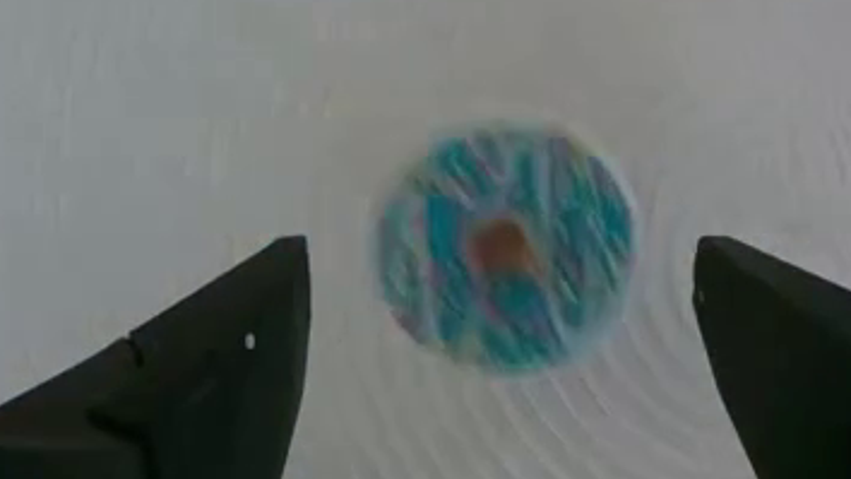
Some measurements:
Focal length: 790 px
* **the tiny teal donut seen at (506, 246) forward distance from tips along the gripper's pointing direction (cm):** 4.2
